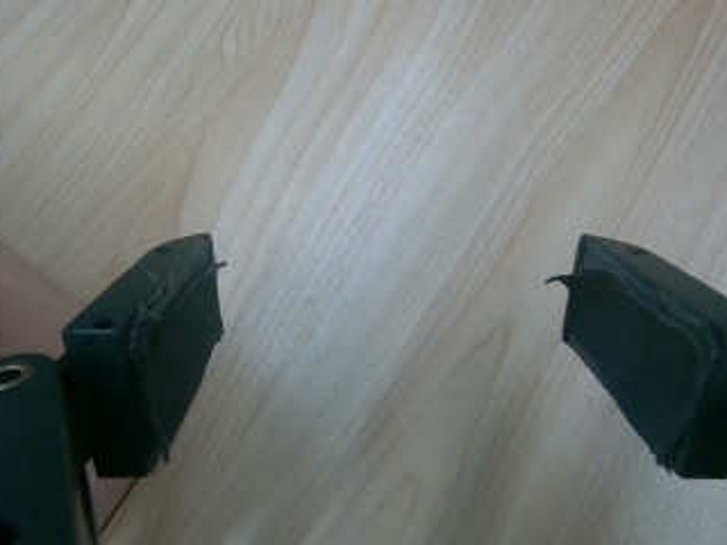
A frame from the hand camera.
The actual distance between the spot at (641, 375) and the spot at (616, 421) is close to 0.050 m.
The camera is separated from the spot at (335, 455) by 0.138 m.
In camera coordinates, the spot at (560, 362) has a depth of 0.134 m.
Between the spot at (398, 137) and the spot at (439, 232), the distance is 0.040 m.
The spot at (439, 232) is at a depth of 0.156 m.
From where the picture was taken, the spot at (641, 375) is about 0.084 m away.
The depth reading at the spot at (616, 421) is 0.126 m.
